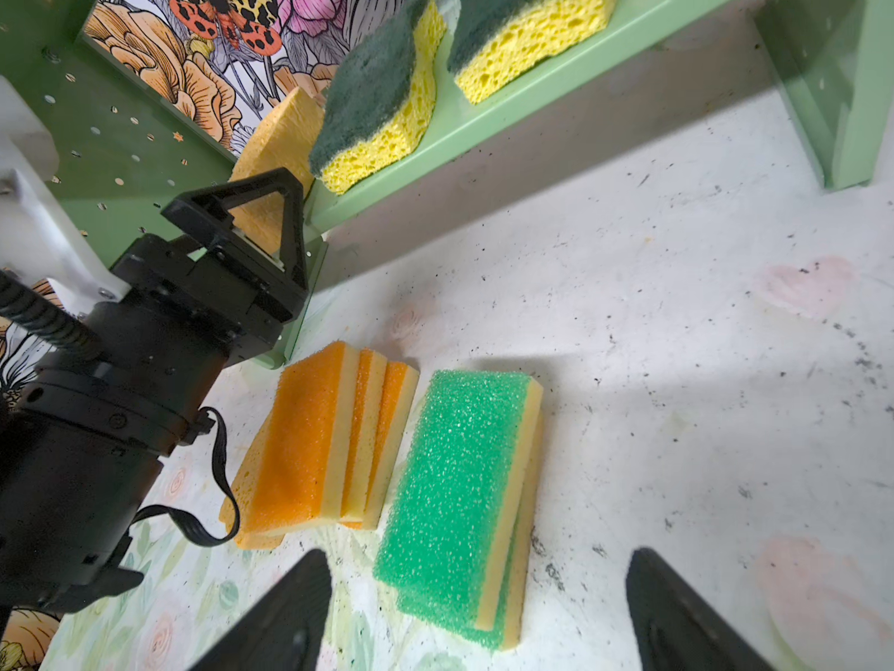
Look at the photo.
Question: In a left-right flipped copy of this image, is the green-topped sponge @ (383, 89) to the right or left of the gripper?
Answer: Right

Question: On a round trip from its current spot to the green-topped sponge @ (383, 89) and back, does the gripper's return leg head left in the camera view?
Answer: No

